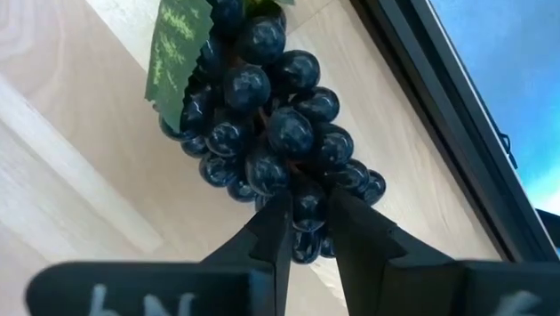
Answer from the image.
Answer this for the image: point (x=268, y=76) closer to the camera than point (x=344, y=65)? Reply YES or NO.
YES.
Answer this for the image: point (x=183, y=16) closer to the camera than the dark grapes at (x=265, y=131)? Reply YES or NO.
YES.
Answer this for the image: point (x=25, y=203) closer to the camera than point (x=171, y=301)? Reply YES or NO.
NO.
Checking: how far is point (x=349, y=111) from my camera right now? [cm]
About 15.0 cm.
